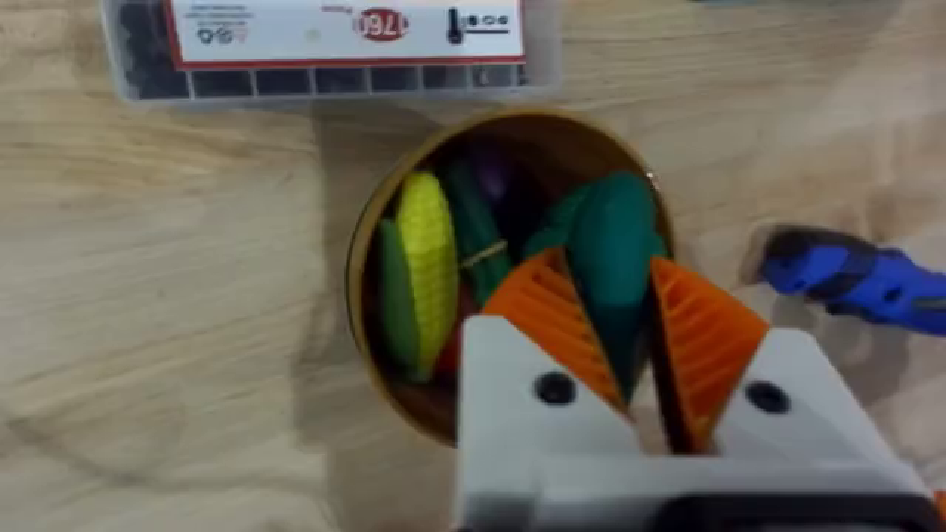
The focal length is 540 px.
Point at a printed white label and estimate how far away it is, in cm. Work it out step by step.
Position in the image: (359, 31)
Opposite edges: (176, 33), (521, 33)
Span in pixels = 521 - 176 = 345 px
Physical span ≈ 15.0 cm
Distance = focal length · physical span / span in pixels = 540 · 15.0 / 345 = 23.5 cm
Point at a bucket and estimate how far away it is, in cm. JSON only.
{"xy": [569, 152], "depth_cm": 24.2}
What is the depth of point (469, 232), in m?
0.222
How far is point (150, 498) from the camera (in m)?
0.264
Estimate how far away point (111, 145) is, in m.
0.234
